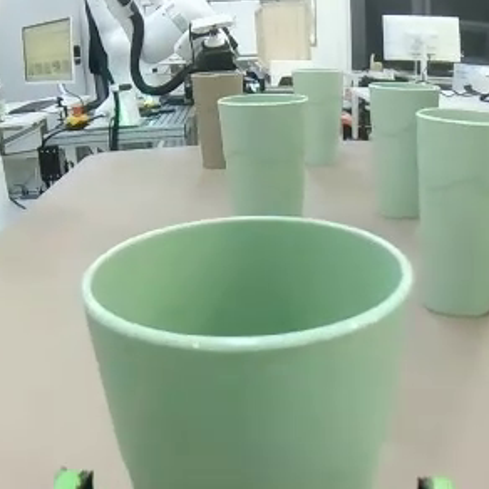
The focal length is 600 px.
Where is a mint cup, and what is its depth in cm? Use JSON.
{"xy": [231, 372], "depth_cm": 12.8}
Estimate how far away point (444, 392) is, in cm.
37.9
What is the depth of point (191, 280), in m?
0.202
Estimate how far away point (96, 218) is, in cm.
79.1
